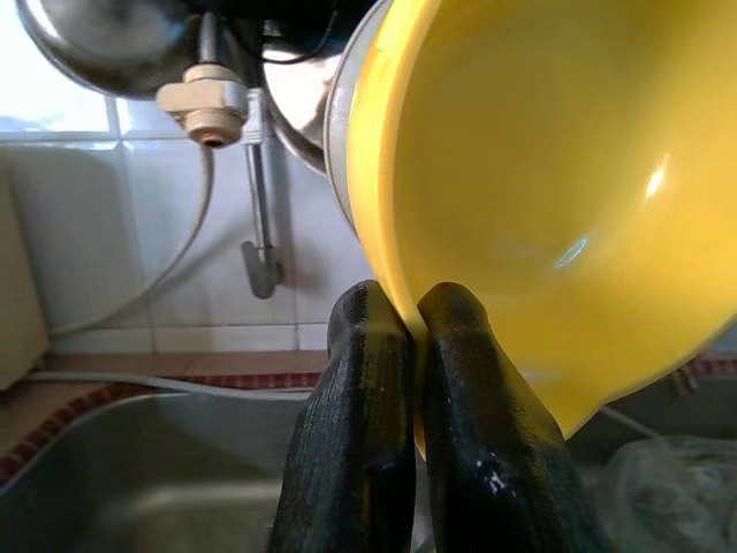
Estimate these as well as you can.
(1) does the spot at pixel (597, 214) exceed 80 mm in distance from the camera
Solution: yes
(2) does the spot at pixel (109, 521) exceed 970 mm in distance from the camera
Solution: no
(3) does the spot at pixel (80, 348) exceed 200 mm in distance from the camera
Solution: yes
(4) does the spot at pixel (286, 136) exceed 1000 mm in distance from the camera
Solution: no
(5) does the spot at pixel (666, 495) exceed 1000 mm in distance from the camera
Solution: no
